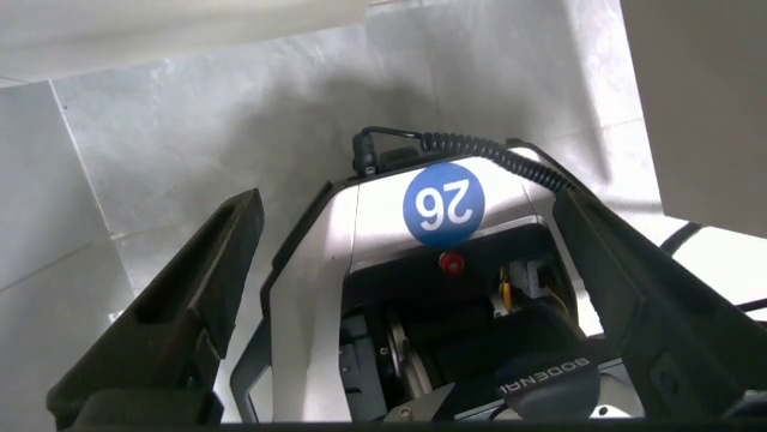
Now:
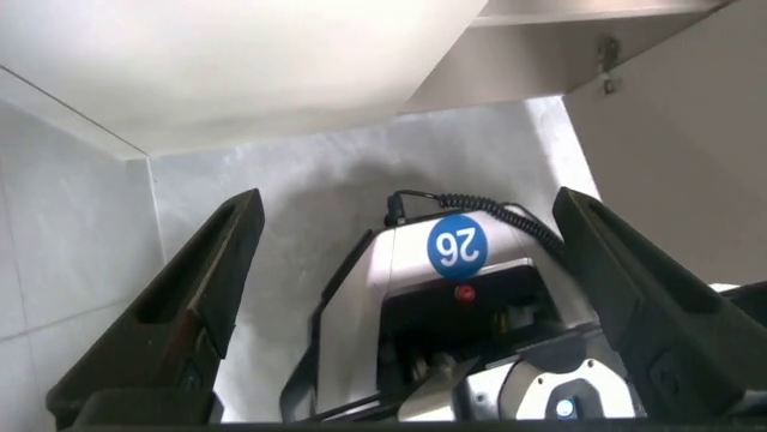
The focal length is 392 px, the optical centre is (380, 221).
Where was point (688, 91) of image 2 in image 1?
out of view
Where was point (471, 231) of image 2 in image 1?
[463, 184]
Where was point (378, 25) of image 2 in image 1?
out of view
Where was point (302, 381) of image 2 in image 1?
[257, 356]
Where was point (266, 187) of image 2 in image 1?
[212, 111]
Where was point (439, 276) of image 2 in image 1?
[418, 244]
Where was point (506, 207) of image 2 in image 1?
[514, 149]
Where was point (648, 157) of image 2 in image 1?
[728, 67]
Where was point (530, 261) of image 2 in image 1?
[540, 218]
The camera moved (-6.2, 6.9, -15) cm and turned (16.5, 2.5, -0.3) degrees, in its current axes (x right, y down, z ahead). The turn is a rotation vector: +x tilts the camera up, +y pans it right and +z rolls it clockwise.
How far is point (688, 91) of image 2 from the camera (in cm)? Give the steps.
Match in image 1: out of view, so can't triangulate
Depth ≈ 57.4 cm
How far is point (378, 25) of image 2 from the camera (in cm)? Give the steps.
Match in image 1: out of view, so can't triangulate
Depth ≈ 33.0 cm
